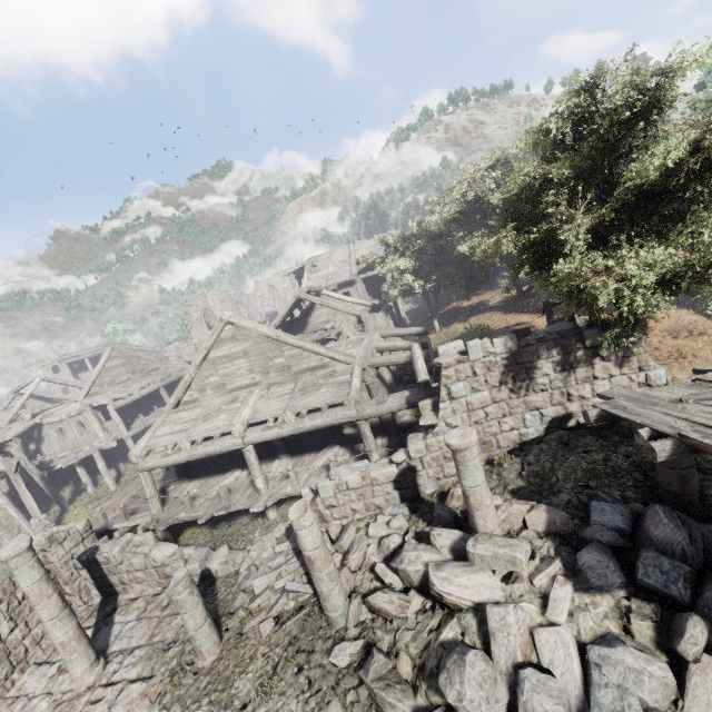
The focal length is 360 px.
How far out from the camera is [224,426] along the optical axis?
41.8ft

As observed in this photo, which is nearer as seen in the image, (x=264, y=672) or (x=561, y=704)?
(x=561, y=704)

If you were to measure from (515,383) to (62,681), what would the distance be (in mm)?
13789

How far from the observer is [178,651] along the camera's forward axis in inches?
350

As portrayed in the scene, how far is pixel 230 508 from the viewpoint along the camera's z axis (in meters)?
12.8

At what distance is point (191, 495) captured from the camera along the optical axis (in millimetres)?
13109

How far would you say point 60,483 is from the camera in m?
27.8

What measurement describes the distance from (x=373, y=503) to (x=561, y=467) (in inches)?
189

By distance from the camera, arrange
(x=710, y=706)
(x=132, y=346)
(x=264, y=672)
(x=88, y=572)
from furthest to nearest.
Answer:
1. (x=132, y=346)
2. (x=88, y=572)
3. (x=264, y=672)
4. (x=710, y=706)

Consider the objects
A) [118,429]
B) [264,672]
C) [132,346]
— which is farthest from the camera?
[132,346]

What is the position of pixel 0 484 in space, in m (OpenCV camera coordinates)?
(-29.91, 10.81, 29.95)

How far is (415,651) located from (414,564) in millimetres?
1320

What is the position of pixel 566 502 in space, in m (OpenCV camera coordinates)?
(4.22, 2.93, 7.13)

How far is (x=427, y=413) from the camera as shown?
9.52 meters

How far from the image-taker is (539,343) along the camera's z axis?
849 centimetres

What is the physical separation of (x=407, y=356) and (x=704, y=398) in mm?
8492

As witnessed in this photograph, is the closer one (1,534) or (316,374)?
(316,374)

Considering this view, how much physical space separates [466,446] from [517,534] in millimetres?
2245

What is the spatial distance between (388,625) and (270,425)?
707cm

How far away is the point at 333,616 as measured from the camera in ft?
24.3

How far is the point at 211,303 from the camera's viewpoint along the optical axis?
43688mm

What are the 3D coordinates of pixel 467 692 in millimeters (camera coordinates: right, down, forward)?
(1529, 4601, 4867)

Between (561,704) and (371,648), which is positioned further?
(371,648)
